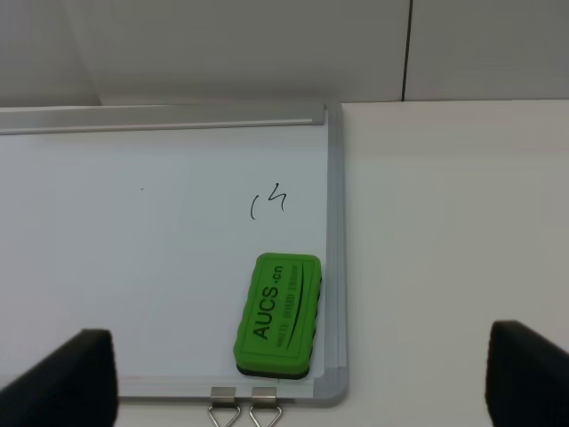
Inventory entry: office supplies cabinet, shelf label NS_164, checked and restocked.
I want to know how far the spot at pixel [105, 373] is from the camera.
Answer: 113 millimeters
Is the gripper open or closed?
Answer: The gripper is open.
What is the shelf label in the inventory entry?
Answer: The shelf label is NS_164.
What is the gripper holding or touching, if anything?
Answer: Nothing
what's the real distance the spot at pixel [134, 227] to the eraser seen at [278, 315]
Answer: 199 millimeters
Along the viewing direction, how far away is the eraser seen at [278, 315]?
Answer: 419 millimeters
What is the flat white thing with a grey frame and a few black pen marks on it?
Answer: A whiteboard
